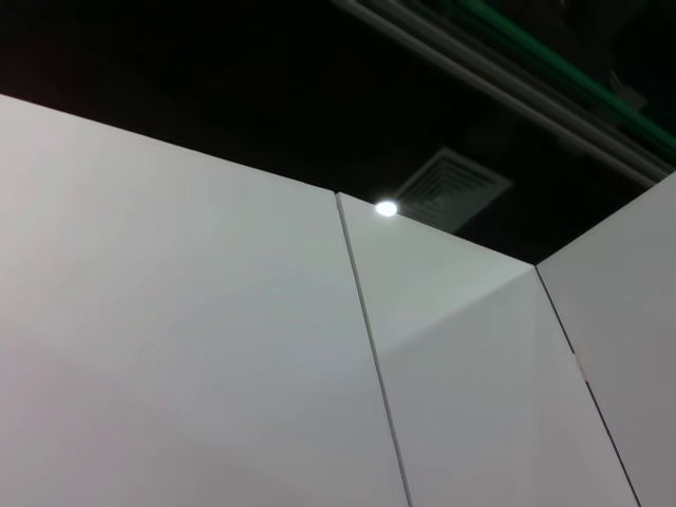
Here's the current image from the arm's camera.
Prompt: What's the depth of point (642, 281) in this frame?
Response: 83.7cm

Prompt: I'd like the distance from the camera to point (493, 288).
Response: 86.3cm

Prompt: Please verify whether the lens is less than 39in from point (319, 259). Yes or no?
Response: yes

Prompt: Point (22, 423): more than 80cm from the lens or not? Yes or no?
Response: no

